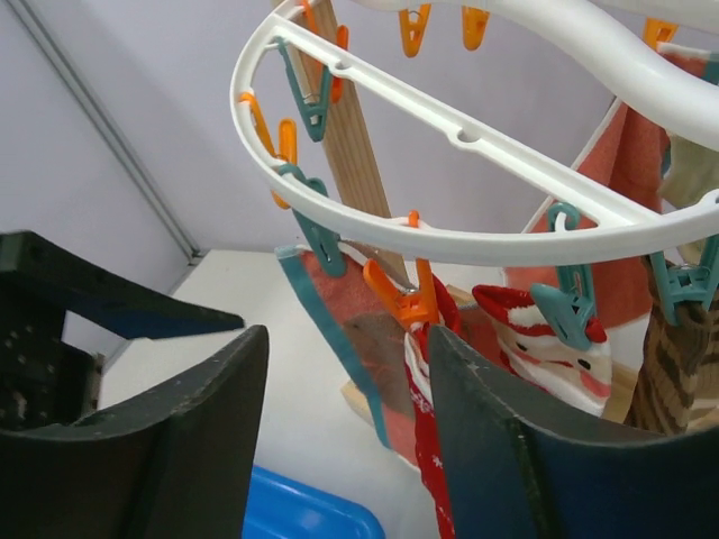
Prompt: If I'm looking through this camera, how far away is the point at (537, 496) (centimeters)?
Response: 6.2

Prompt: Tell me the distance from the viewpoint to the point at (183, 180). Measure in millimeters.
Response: 936

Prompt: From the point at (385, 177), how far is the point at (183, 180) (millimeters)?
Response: 469

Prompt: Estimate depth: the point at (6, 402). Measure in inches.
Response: 7.7

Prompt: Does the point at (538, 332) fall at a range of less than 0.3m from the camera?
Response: yes

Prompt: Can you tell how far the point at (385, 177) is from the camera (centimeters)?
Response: 72.9

